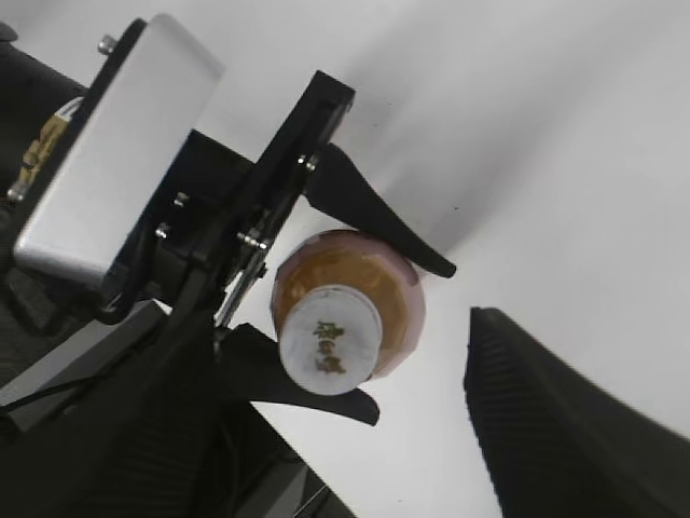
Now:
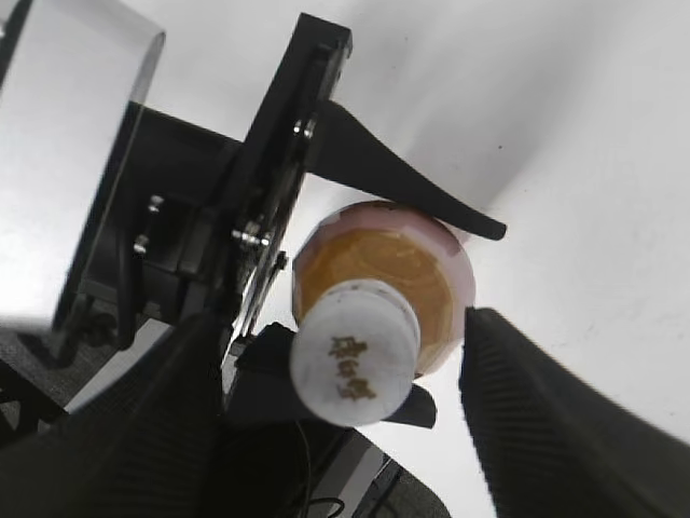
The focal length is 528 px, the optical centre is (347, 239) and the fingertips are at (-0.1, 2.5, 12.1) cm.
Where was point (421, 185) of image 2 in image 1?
[394, 223]
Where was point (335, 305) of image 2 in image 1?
[323, 298]
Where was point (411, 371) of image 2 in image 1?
[373, 360]
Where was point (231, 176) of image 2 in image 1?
[242, 189]
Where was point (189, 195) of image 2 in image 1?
[210, 197]
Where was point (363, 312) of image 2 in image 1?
[344, 306]
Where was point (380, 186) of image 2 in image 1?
[360, 218]
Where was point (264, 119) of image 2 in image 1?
[276, 148]
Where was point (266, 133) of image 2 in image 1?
[276, 159]
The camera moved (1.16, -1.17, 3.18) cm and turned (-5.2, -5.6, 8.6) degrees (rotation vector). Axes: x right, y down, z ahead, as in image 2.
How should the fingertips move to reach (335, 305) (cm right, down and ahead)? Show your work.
Match in image 1: (323, 298)
Lens distortion: small
Corrected for the turn = (323, 298) rotated by (5.2, 5.6, -8.6) degrees = (380, 249)
Shift in y = 249 - 305 = -56 px
Pixels from centre = 249 - 239 = 10 px
Depth = (focal length * move down - pixels from centre * move ahead) / shift = (528 * (-1.17) - 10 * 3.18) / (-56) = (-617.76 - 31.8) / (-56) = -649.56 / (-56) = 11.6 cm
Right of the camera = (x - centre x) * depth / focal length = (335 - 347) * 11.6 / 528 = -0.3 cm
Down from the camera = (y - centre y) * depth / focal length = (305 - 239) * 11.6 / 528 = 1.4 cm
From the fingertips = (right, down, depth) - fingertips = (-0.3, 1.4, 11.6) - (-0.1, 2.5, 12.1) = (-0.2, -1.1, -0.5) cm
If I closed now, would that point be between the fingertips? maybe
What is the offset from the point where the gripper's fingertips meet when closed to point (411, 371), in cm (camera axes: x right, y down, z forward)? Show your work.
Match in image 1: (373, 360)
Lens distortion: small
Corrected for the turn = (373, 360) rotated by (5.2, 5.6, -8.6) degrees = (438, 303)
Shift in y = 303 - 371 = -68 px
Pixels from centre = 303 - 239 = 64 px
Depth = (focal length * move down - pixels from centre * move ahead) / shift = (528 * (-1.17) - 64 * 3.18) / (-68) = (-617.76 - 203.52) / (-68) = -821.28 / (-68) = 12.1 cm
Right of the camera = (x - centre x) * depth / focal length = (411 - 347) * 12.1 / 528 = 1.5 cm
Down from the camera = (y - centre y) * depth / focal length = (371 - 239) * 12.1 / 528 = 3.0 cm
From the fingertips = (right, down, depth) - fingertips = (1.5, 3.0, 12.1) - (-0.1, 2.5, 12.1) = (1.6, 0.5, 0.0) cm
If I closed now, would that point be between the fingertips? yes
